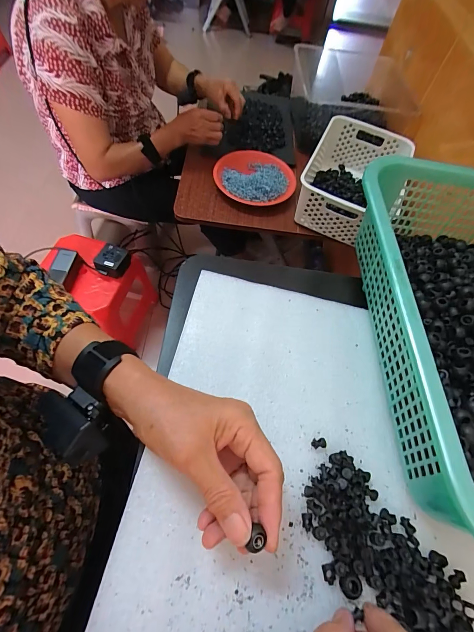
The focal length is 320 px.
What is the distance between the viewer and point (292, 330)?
0.345 meters

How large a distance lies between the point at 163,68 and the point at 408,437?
3.587ft

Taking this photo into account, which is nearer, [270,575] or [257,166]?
[270,575]

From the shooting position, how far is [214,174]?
0.776m

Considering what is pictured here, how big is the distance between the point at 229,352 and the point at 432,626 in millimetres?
255

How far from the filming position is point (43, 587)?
28.5 centimetres

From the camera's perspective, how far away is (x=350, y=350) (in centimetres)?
34.3

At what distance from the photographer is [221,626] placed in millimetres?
220

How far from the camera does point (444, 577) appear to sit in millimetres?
246

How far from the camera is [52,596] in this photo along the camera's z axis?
291 millimetres

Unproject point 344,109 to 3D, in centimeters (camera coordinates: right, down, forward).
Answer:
(28.0, -53.7, 82.6)

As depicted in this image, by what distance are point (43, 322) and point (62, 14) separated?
68.0 centimetres

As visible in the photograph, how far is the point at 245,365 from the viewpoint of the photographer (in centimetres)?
31.7

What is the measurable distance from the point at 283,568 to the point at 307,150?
37.31 inches

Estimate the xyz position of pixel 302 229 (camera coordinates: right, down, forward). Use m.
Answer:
(0.155, -0.204, 0.749)

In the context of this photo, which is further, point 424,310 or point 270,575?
point 424,310

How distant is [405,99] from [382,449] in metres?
1.278

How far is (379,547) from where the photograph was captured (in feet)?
0.818

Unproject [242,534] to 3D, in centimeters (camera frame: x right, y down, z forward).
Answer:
(0.4, 13.4, 19.6)

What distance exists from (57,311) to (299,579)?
301 mm

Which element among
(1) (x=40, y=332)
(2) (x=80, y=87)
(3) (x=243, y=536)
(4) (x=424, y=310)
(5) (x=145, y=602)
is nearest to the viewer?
(3) (x=243, y=536)

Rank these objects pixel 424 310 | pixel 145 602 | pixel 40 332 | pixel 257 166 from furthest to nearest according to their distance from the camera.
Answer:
1. pixel 257 166
2. pixel 424 310
3. pixel 40 332
4. pixel 145 602
